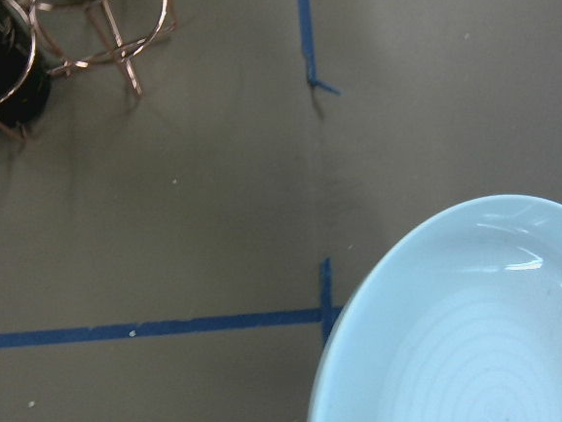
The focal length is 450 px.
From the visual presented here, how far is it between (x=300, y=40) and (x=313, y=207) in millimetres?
139

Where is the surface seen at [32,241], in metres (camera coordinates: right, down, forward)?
(-0.178, 0.022, 0.323)

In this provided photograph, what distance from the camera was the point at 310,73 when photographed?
0.370 metres

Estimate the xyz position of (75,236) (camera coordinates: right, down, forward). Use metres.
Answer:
(-0.149, 0.018, 0.327)

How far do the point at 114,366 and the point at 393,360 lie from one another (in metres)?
0.214

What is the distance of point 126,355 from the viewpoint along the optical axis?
0.318 meters

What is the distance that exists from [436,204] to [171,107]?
0.732ft

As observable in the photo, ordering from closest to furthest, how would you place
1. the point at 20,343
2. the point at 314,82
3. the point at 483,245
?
the point at 483,245, the point at 20,343, the point at 314,82

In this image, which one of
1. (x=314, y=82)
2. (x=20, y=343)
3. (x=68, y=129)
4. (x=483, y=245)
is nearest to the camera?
(x=483, y=245)

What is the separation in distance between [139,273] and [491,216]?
239mm

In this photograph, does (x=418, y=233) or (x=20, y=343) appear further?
(x=20, y=343)

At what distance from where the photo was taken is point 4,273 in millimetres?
317

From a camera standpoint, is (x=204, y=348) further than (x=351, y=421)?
Yes

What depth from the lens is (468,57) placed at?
39.2 centimetres

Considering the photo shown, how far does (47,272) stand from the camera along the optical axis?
321 millimetres

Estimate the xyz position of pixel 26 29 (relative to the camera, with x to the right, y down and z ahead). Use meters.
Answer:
(-0.182, -0.130, 0.323)

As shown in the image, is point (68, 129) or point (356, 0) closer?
point (68, 129)

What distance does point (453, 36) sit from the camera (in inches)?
15.49

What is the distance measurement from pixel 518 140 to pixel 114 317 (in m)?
0.353

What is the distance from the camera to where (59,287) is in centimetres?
32.0

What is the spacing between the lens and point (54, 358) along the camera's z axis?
1.024ft

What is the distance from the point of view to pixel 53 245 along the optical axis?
324 mm

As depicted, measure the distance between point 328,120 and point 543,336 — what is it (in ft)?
0.722
